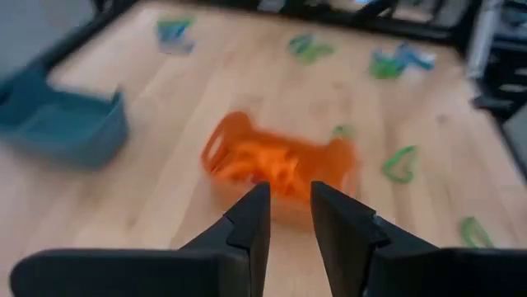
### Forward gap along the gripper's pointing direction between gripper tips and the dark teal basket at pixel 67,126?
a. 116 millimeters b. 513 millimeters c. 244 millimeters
c. 244 millimeters

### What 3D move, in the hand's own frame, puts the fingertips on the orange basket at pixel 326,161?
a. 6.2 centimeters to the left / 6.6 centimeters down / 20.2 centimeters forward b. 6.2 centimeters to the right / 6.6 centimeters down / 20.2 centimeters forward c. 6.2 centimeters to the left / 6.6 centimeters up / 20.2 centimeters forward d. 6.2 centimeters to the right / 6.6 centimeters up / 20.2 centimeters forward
b. 6.2 centimeters to the right / 6.6 centimeters down / 20.2 centimeters forward

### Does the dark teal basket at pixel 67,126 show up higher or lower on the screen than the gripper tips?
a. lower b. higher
b. higher

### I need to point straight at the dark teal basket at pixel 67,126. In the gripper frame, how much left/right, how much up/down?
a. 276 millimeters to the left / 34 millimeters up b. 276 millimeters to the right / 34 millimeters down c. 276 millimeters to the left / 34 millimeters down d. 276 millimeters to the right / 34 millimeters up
c. 276 millimeters to the left / 34 millimeters down

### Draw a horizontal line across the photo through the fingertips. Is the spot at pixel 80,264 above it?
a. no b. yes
a. no

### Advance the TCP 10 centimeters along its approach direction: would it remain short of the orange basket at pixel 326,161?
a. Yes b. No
a. Yes

